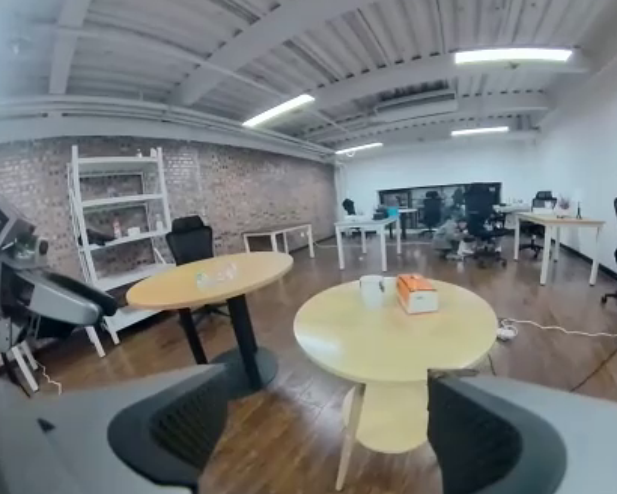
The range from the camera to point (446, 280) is 8.1 ft.
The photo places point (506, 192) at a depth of 13.7 ft.
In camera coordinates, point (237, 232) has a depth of 13.4 ft.
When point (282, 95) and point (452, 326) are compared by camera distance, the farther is point (282, 95).
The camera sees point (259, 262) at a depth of 4.6 ft.
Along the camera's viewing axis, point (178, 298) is 2.9 ft out.
